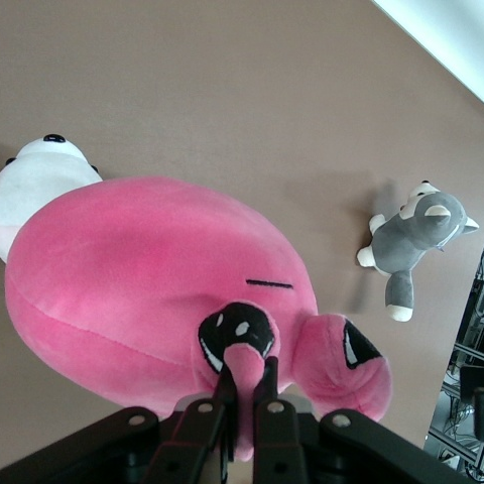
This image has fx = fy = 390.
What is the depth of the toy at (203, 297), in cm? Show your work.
Real span ~ 14.3 cm
Edge pixels: (6, 294), (314, 299)
Span in the image = sqrt((314 - 6)**2 + (299 - 294)**2) = 308 px
Depth = focal length * real span / span in the image = 390 * 14.3 / 308 = 18.1 cm
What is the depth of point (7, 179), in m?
0.297
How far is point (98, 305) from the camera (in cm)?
16.6
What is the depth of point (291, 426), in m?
0.108
